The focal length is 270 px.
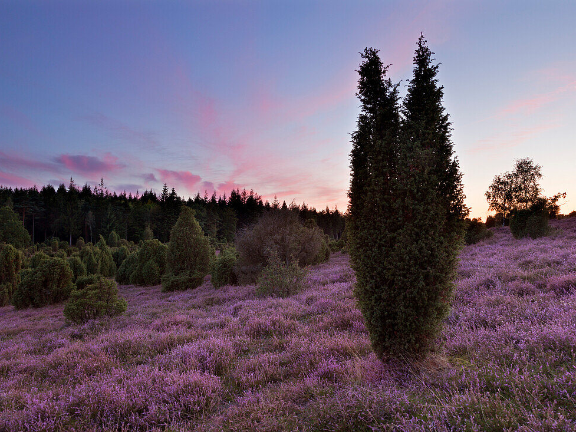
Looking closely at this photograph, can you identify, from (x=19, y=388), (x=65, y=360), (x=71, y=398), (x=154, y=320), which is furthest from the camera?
(x=154, y=320)

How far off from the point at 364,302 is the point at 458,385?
5.40 ft

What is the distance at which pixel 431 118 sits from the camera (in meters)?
4.34

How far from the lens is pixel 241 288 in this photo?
16.8 metres

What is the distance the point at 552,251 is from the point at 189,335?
16535 millimetres

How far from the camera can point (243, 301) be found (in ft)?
40.9

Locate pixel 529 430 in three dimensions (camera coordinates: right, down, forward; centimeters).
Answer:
(209, 185, 227)

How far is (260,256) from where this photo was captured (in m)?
20.0

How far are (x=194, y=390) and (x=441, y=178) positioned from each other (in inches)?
201

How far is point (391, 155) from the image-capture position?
4.53m

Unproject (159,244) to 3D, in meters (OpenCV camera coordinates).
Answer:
(-11.91, 2.70, 25.89)

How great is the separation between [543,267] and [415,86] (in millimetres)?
9980

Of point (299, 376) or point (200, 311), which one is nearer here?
point (299, 376)

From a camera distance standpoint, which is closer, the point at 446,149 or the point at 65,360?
the point at 446,149

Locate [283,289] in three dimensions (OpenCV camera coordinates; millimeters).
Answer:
(-168, 3581, 13249)

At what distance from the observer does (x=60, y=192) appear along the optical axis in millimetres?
79045

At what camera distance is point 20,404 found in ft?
14.4

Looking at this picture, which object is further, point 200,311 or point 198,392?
point 200,311

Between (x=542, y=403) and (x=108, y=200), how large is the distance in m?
93.2

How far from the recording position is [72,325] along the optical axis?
437 inches

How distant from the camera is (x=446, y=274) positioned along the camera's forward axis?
166 inches

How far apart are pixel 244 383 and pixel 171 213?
7719 centimetres

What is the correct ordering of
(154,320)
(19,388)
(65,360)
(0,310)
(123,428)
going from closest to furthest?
(123,428), (19,388), (65,360), (154,320), (0,310)
